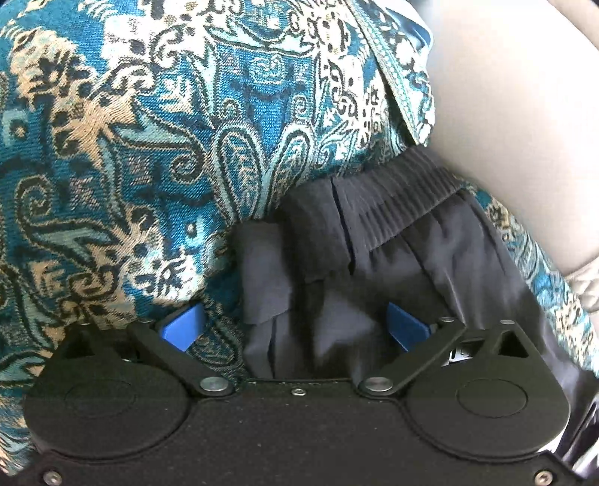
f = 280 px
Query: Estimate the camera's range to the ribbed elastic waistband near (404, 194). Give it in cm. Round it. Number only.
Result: 17
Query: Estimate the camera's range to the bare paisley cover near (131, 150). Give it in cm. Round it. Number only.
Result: 9
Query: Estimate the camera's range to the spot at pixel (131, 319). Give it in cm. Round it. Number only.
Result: 11
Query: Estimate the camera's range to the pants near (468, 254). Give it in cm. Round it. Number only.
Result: 16
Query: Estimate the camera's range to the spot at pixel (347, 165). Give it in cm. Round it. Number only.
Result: 18
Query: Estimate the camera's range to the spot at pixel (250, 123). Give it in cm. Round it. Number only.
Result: 12
